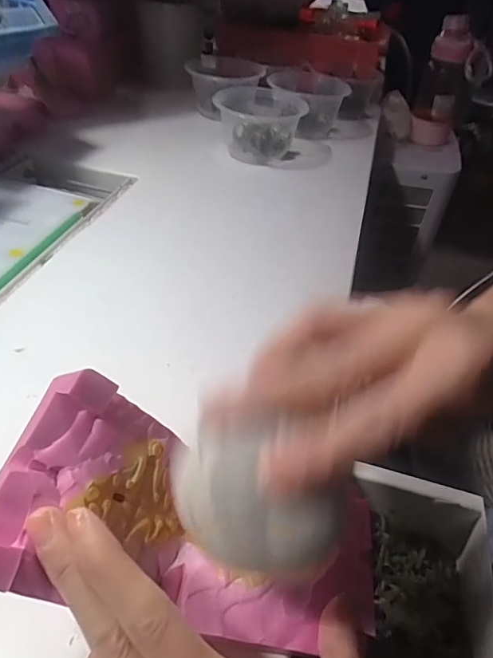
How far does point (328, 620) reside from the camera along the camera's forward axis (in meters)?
0.182

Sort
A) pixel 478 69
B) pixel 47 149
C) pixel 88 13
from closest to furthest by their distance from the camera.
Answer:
pixel 47 149 < pixel 88 13 < pixel 478 69

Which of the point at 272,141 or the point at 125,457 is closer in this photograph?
the point at 125,457

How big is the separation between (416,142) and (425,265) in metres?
0.223

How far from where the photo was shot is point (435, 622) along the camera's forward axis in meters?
0.273

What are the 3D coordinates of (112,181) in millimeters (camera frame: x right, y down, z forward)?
(-154, -170, 519)

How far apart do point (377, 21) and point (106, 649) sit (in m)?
0.916

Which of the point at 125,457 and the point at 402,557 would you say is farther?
the point at 402,557

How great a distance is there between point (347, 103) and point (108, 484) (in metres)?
0.688

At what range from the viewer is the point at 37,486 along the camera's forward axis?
167 mm

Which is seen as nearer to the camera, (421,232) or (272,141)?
(272,141)

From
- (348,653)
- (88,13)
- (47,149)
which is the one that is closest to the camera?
(348,653)

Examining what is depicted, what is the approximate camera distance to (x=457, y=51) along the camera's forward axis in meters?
0.727

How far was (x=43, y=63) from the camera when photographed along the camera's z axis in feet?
2.124

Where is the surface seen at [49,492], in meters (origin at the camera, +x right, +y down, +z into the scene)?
(-0.074, 0.061, 0.169)

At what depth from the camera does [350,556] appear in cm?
21.0

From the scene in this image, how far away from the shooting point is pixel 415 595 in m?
0.285

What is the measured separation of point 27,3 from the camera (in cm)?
42.9

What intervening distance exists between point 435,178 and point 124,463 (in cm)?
72.9

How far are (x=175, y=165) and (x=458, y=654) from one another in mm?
542

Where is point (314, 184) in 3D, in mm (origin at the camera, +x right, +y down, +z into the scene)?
(88, -186, 581)

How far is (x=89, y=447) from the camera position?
182 millimetres

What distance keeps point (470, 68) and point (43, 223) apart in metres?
0.729
